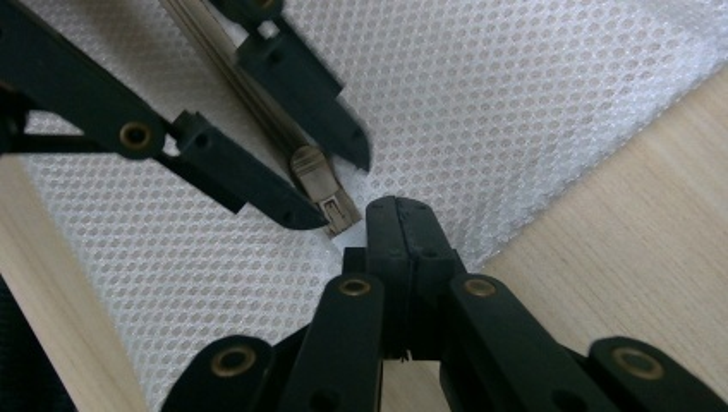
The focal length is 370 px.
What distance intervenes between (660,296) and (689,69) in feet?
0.21

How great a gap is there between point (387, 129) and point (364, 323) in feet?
0.25

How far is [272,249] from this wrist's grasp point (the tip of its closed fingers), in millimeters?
38

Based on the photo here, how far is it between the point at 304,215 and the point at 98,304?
8.4 centimetres

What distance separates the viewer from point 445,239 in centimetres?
7.0

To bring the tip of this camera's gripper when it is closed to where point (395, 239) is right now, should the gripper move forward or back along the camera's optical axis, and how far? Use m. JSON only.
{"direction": "back", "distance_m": 0.042}

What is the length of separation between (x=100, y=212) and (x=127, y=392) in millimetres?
60

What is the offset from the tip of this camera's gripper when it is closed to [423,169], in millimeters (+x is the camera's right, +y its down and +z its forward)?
(9, -18, 1)

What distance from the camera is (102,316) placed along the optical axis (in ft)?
0.40

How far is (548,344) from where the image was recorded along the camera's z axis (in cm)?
5.1

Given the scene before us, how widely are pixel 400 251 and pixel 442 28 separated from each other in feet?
0.28

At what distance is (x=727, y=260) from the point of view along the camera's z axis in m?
0.10

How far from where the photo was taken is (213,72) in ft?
0.41

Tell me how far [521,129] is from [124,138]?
101 millimetres

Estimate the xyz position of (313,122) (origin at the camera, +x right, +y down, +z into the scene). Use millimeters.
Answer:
(-12, -19, 87)

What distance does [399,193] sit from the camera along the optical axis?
11.3 cm

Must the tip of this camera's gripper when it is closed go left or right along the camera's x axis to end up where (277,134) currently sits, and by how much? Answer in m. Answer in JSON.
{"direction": "left", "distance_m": 0.035}

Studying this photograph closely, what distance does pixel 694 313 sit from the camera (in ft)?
0.33

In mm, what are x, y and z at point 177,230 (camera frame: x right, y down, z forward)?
(-61, 8, 122)

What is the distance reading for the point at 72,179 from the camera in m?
0.13

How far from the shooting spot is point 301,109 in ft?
0.28

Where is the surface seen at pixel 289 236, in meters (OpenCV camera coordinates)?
(-0.023, 0.009, 0.116)
